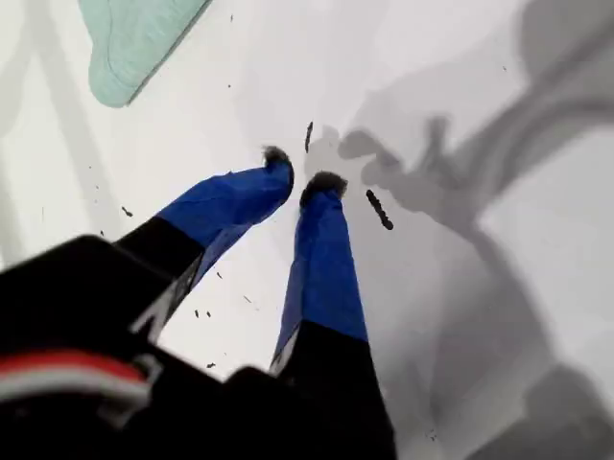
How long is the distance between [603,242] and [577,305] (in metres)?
0.019

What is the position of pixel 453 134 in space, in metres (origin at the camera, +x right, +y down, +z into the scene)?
(0.045, -0.029, 0.142)

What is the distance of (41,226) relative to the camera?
0.322 meters

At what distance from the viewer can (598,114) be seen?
4.68 inches

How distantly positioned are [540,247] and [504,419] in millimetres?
58

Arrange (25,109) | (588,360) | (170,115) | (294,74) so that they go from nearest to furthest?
(588,360) < (294,74) < (170,115) < (25,109)

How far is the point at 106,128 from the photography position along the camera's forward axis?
0.250 metres

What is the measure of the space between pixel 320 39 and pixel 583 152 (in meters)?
0.089

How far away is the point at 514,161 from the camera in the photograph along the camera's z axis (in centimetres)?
13.3

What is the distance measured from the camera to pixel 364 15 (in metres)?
0.150

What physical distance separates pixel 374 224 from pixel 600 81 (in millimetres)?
76

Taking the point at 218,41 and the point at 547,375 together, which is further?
the point at 218,41

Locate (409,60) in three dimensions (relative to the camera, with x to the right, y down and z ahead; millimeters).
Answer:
(32, -52, 145)

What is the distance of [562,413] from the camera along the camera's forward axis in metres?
0.139

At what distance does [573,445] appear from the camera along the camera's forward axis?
0.140 metres

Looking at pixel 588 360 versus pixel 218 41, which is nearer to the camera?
pixel 588 360

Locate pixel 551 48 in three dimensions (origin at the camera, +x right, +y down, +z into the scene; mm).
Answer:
(63, -47, 122)

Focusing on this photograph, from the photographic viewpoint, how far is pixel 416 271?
0.522 feet

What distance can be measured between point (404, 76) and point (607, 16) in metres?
0.054

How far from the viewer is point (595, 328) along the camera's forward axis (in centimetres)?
13.0

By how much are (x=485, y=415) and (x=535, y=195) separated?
0.074 meters

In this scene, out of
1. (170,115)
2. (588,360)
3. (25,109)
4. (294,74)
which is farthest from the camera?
(25,109)

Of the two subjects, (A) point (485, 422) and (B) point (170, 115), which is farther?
(B) point (170, 115)
